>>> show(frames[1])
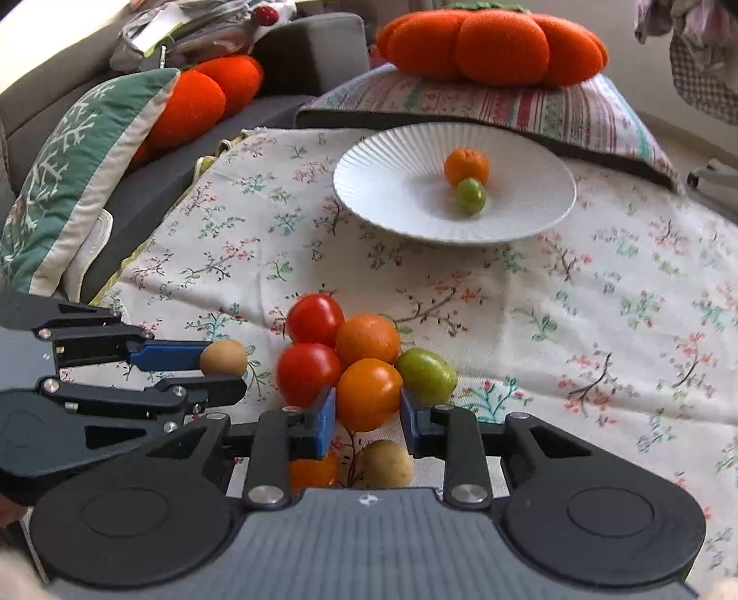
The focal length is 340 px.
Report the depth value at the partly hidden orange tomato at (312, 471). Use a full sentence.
Measured from the camera, the partly hidden orange tomato at (312, 471) is 13.6 cm away.
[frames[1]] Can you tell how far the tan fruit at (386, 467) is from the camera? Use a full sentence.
From the lens, the tan fruit at (386, 467) is about 14.9 cm away.
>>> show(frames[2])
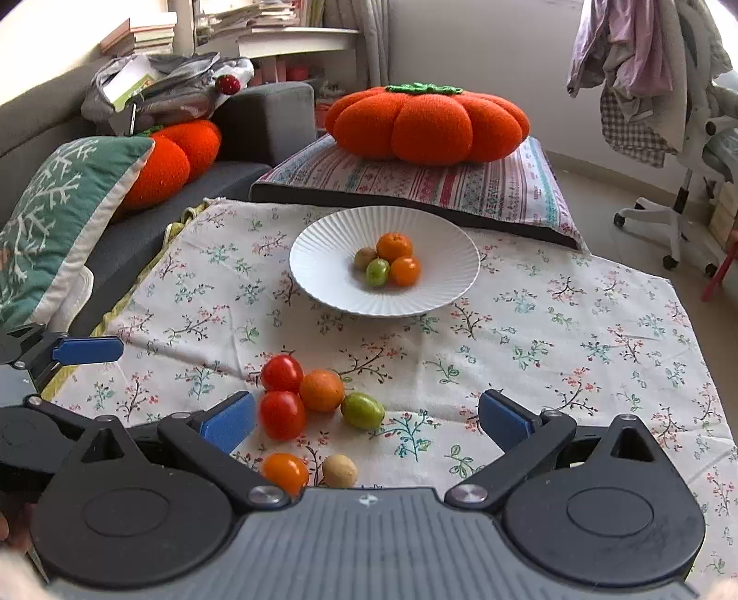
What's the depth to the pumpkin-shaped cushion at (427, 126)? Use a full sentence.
The distance between the lens and the pumpkin-shaped cushion at (427, 126) is 44.6 cm.
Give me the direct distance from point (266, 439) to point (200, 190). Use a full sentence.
The distance from point (266, 439) to point (200, 190) is 50.1 cm.
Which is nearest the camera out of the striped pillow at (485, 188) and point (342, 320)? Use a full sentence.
Between the striped pillow at (485, 188) and point (342, 320), the one closer to the camera is point (342, 320).
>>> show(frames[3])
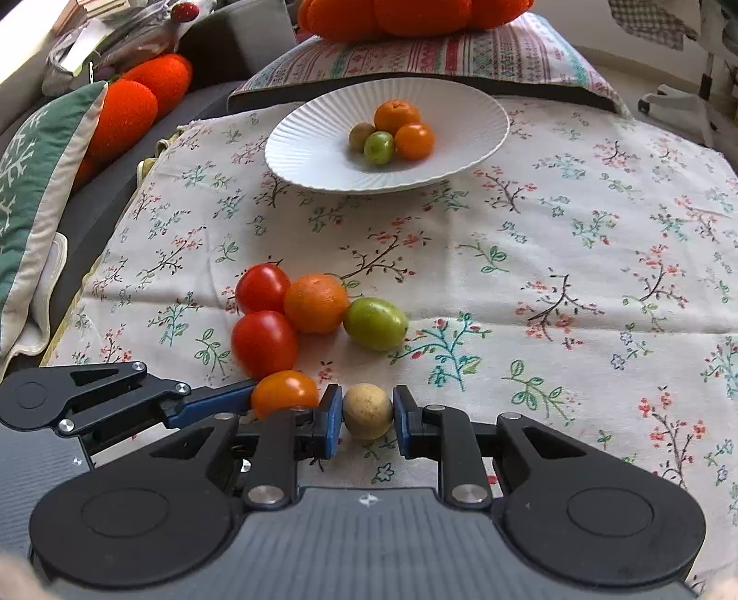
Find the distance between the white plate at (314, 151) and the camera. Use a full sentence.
The range from the camera to the white plate at (314, 151) is 29.3 cm.
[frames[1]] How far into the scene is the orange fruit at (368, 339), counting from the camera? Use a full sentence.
The distance from the camera to the orange fruit at (368, 339) comes out to 18.9 cm.
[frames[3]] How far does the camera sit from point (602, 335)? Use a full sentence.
The range from the camera to point (602, 335) is 16.6 cm.
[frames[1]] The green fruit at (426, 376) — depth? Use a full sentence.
From the lens, the green fruit at (426, 376) is about 17.4 cm away.
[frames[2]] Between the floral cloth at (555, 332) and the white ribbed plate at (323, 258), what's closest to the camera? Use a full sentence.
Of the two, the floral cloth at (555, 332) and the white ribbed plate at (323, 258), the one nearest the camera is the floral cloth.
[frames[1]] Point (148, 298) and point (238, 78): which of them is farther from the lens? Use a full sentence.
Between point (238, 78) and point (148, 298), the one that lies farther from the camera is point (238, 78).
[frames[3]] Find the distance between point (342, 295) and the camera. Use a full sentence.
The photo places point (342, 295) at a depth of 19.4 cm.
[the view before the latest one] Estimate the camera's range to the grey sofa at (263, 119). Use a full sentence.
From the lens, the grey sofa at (263, 119) is about 62.9 cm away.
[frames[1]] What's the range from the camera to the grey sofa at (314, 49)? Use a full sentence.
The grey sofa at (314, 49) lies at roughly 52.3 cm from the camera.
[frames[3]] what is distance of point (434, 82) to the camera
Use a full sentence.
In camera coordinates, point (434, 82) has a depth of 30.7 cm.
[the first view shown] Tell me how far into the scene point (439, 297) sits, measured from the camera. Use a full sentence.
The distance from the camera to point (439, 297) is 23.3 cm.
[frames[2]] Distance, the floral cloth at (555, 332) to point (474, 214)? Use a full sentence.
The 3D distance between the floral cloth at (555, 332) and point (474, 214) comes to 21.4 cm.
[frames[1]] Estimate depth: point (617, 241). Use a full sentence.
The camera is separated from point (617, 241) by 25.2 cm.
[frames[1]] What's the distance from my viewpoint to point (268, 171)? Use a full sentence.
Seen from the camera, point (268, 171) lies at a depth of 40.1 cm.
